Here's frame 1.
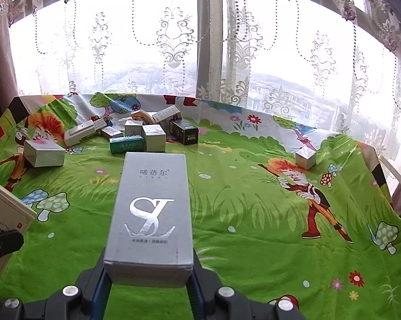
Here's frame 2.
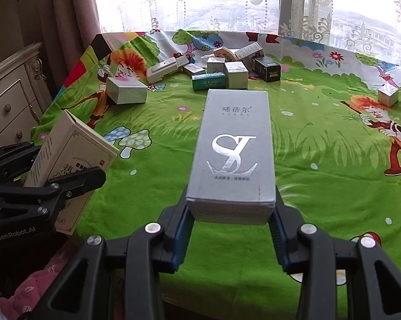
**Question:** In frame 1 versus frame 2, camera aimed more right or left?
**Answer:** right

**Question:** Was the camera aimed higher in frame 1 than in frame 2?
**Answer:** yes

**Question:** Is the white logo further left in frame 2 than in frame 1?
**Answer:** no

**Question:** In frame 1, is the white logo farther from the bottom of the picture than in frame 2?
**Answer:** no

